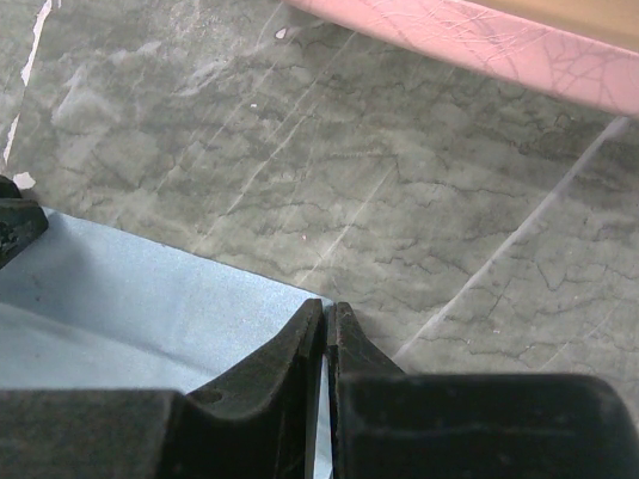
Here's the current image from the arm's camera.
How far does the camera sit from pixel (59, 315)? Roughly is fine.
17 cm

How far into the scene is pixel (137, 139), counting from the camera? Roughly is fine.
16 cm

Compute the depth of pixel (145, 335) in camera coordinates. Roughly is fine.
17 cm

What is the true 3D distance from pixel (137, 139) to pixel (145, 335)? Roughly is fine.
7 cm

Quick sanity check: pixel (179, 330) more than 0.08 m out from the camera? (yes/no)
yes

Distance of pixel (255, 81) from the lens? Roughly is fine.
16 cm

